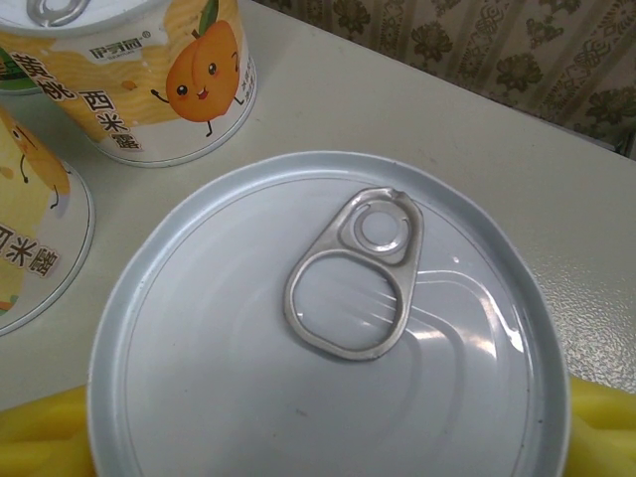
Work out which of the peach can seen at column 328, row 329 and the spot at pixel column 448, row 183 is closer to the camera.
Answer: It's the peach can seen at column 328, row 329.
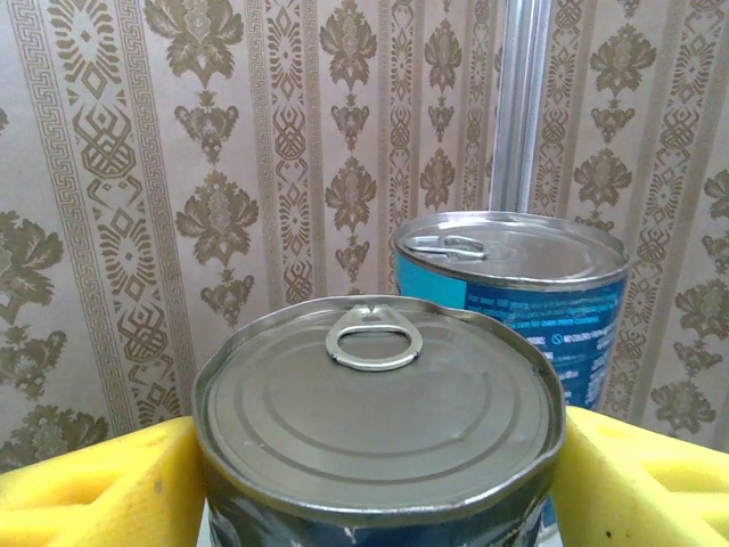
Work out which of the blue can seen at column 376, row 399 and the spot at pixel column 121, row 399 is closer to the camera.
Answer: It's the blue can seen at column 376, row 399.
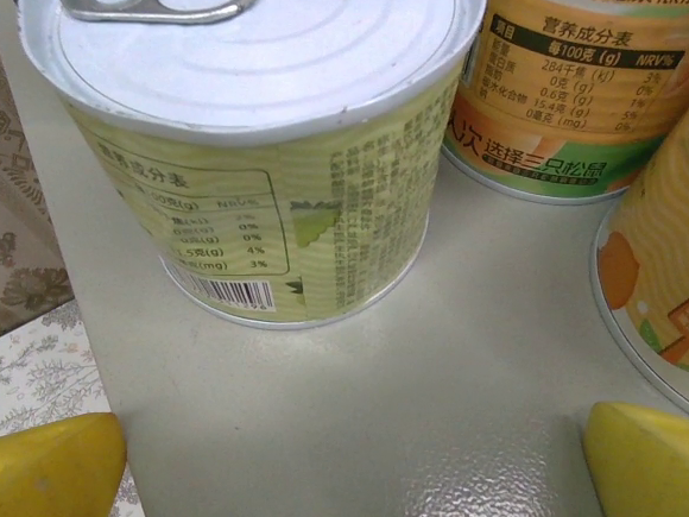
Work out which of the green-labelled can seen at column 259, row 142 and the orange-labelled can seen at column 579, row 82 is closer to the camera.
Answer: It's the green-labelled can.
